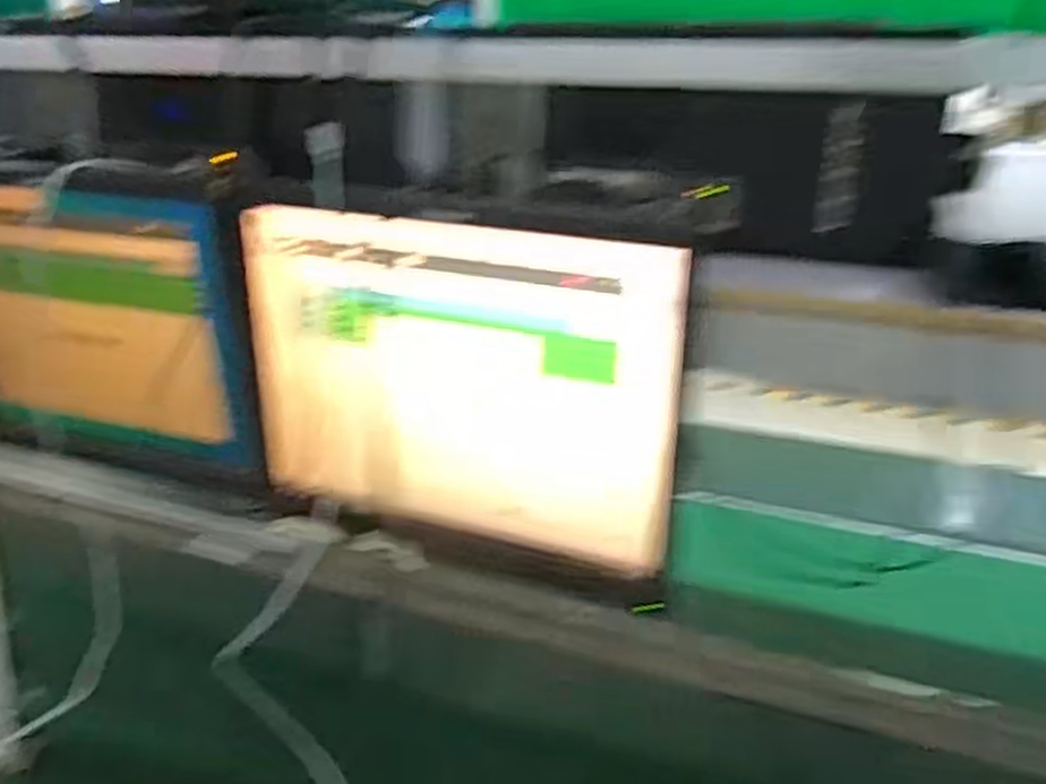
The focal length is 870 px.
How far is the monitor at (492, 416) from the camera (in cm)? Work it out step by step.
Endpoints: (254, 374), (683, 374)
True size ≈ 35.1 cm
Apparent size = 683 - 254 = 429 px
Depth = focal length · true size / apparent size = 870 · 35.1 / 429 = 71.2 cm
